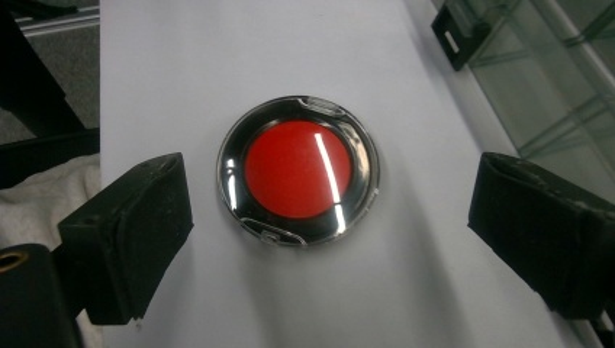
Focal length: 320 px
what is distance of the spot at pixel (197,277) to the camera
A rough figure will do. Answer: About 4 in
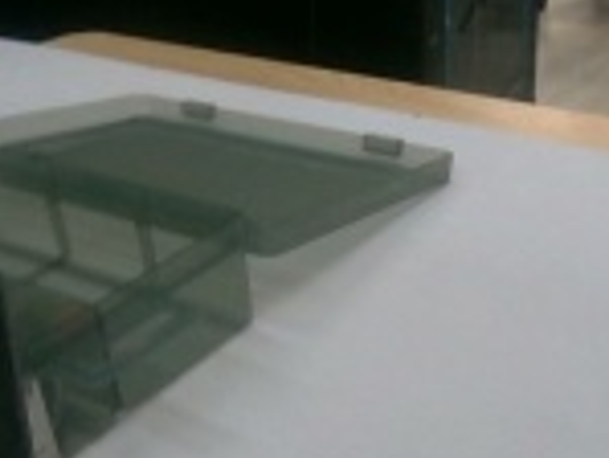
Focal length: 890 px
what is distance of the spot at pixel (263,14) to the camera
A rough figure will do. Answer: About 55 in
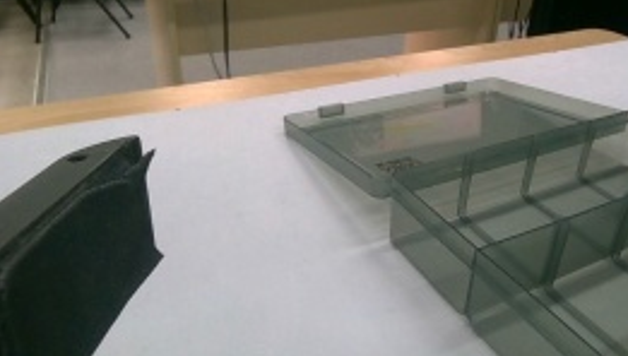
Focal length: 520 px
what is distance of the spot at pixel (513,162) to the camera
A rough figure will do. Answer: About 12 in
